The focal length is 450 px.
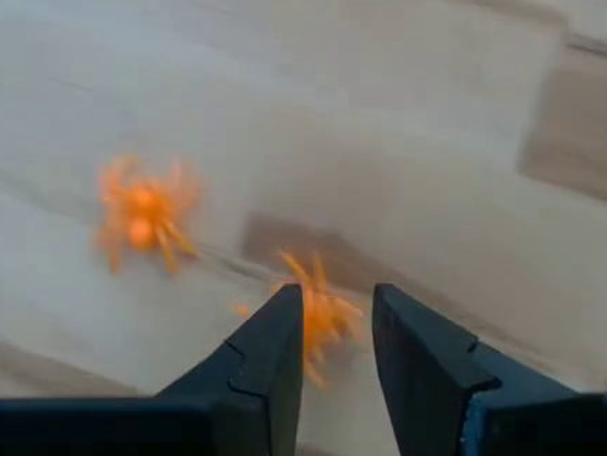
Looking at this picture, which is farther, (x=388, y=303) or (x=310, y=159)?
(x=310, y=159)

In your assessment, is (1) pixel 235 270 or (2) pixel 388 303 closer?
(2) pixel 388 303

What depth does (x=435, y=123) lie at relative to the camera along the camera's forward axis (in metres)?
0.122

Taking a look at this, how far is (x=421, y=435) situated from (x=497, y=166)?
0.254ft

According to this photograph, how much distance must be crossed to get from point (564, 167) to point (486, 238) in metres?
0.028

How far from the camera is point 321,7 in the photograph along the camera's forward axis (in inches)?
4.79

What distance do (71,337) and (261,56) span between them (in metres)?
0.095

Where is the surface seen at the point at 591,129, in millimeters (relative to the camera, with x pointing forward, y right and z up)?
(122, 78, 27)

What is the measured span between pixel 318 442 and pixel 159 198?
82 mm

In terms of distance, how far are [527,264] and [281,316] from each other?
7.6 centimetres

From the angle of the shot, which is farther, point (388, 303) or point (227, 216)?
point (227, 216)

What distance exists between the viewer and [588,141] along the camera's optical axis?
122 mm

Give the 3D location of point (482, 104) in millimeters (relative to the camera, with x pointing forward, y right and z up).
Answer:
(122, 49, 33)

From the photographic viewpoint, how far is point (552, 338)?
124 millimetres

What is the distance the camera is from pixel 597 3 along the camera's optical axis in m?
0.120

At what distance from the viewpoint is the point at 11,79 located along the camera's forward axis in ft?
0.407

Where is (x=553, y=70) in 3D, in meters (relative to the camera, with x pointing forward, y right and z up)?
(0.121, 0.068, 0.043)

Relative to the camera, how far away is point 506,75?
0.121 m

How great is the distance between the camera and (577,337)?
12.4 cm

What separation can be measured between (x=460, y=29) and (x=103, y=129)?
0.102 m

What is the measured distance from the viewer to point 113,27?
12.3cm
